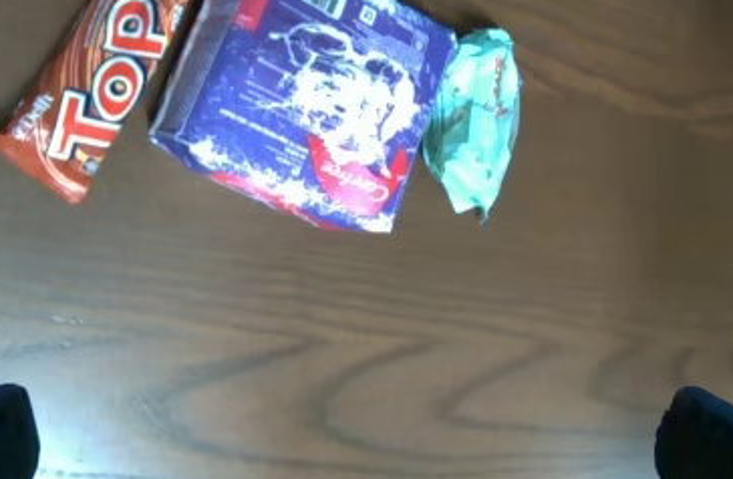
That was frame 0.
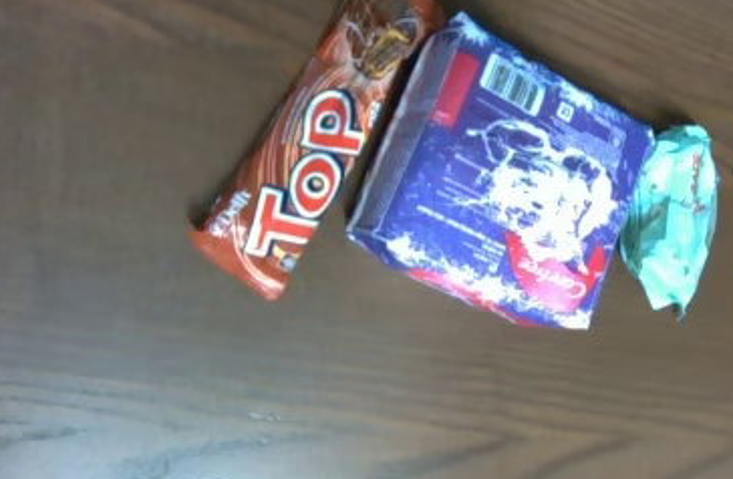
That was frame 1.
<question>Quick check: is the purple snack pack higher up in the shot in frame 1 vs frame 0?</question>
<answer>no</answer>
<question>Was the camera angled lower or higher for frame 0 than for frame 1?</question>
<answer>lower</answer>
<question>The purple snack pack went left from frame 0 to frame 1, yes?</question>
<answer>no</answer>
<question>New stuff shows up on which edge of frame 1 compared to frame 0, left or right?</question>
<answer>left</answer>
